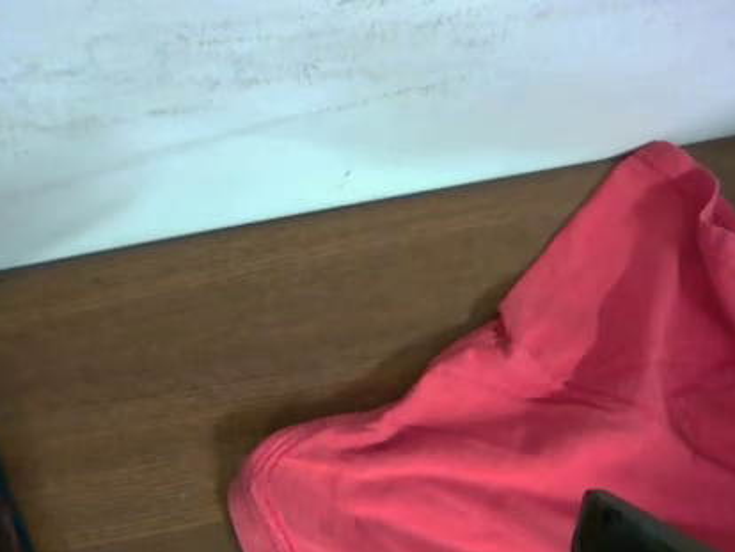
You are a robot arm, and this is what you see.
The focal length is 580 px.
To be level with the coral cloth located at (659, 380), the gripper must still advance 175 mm.
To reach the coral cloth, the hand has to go right.
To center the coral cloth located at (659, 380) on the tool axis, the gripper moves 182 mm right and 82 mm down.
